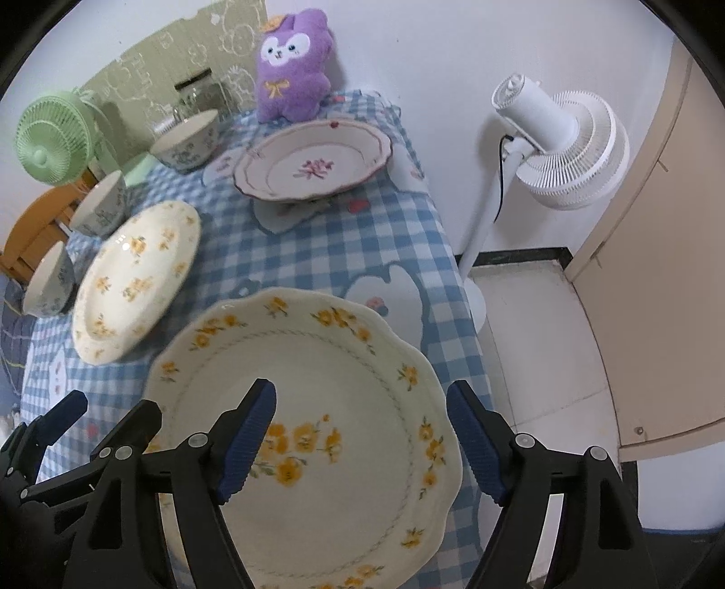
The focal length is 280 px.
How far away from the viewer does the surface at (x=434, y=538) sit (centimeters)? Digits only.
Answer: 10.3
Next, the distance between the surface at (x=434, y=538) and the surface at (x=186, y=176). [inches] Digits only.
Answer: 20.2
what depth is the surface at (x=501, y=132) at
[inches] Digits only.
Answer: 20.7
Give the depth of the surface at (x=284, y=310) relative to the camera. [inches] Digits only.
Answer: 7.1
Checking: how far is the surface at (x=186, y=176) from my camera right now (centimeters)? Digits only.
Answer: 34.2
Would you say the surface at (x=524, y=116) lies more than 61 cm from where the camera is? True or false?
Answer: False
